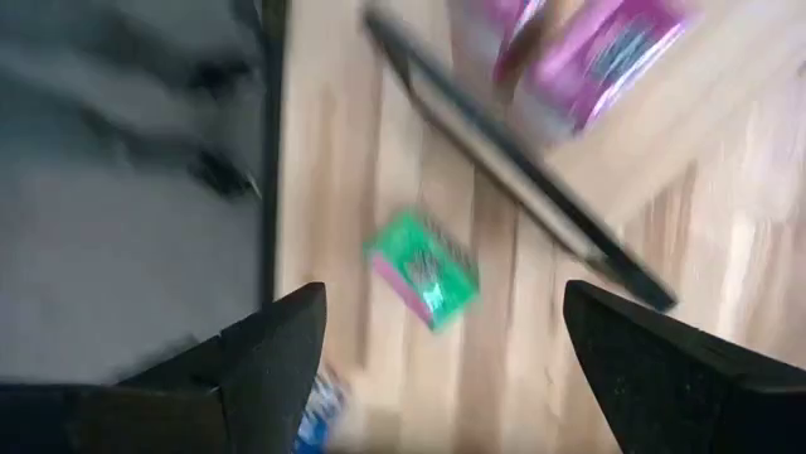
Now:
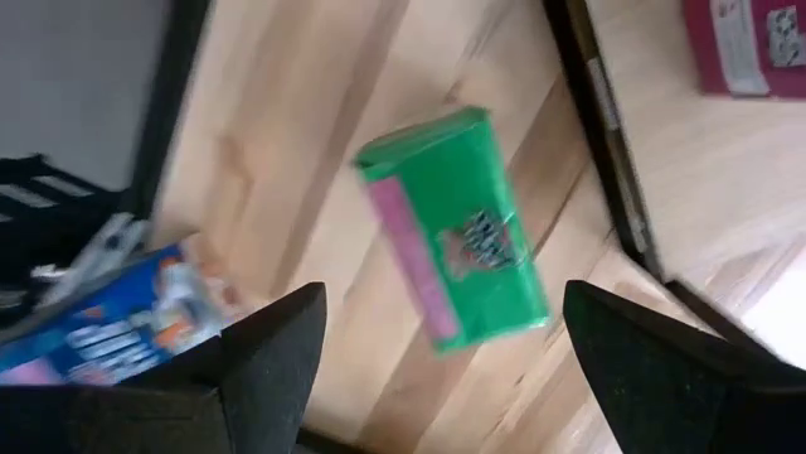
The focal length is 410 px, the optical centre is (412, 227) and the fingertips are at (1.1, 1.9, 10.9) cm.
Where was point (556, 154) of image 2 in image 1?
[494, 212]
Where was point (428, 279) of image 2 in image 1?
[417, 301]
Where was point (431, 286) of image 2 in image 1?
[420, 304]
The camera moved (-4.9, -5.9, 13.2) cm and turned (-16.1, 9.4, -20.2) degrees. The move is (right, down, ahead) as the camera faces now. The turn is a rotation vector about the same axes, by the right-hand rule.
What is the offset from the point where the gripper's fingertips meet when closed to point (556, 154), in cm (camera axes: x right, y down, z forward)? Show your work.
In image 1: (494, 212)
Lens distortion: small
With the camera's turn undone = (494, 212) rotated by (16.1, -9.4, 20.2) degrees = (449, 115)
Shift in x = 449 - 556 = -107 px
Pixels from centre = 449 - 412 = 37 px
Depth = (focal length × move right - pixels from centre × move ahead) / shift = (410 × (-4.9) - 37 × 13.2) / (-107) = (-2009 - 488.4) / (-107) = -2497.4 / (-107) = 23.3 cm
Right of the camera = (x - centre x) × depth / focal length = (556 - 412) × 23.3 / 410 = 8.2 cm
Down from the camera = (y - centre y) × depth / focal length = (154 - 227) × 23.3 / 410 = -4.1 cm
From the fingertips = (right, down, depth) - fingertips = (8.2, -4.1, 23.3) - (1.1, 1.9, 10.9) = (7.1, -6.0, 12.4) cm
Would the fingertips close on that exact spot? no
